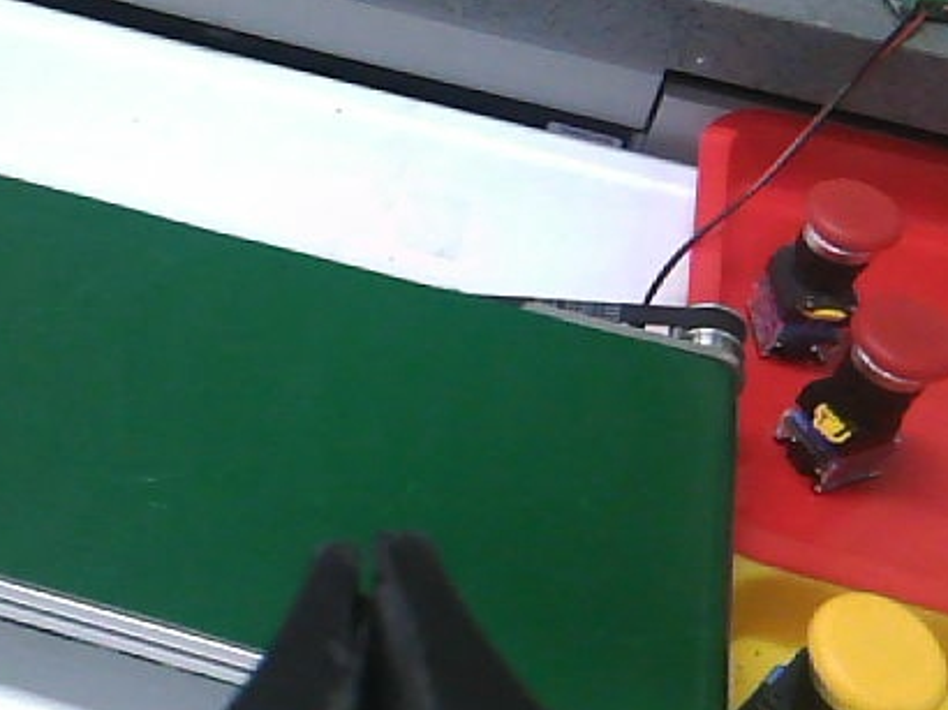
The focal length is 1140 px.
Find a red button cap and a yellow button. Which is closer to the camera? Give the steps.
Red button cap: pixel (849, 216), depth: about 43.4 cm
Yellow button: pixel (875, 657), depth: about 31.1 cm
Compare the depths: 31.1 < 43.4
Closer: yellow button
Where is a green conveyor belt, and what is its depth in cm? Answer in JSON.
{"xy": [33, 385], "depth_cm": 35.2}
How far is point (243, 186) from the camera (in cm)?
52.6
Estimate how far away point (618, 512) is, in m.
0.343
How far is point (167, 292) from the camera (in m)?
0.382
